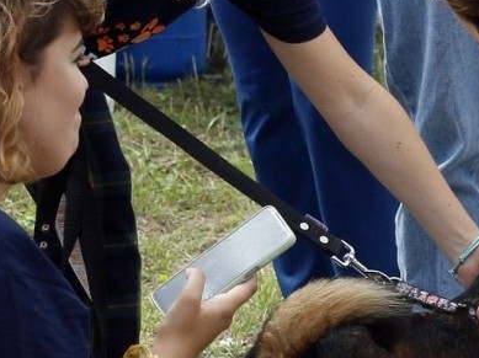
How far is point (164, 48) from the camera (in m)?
6.102
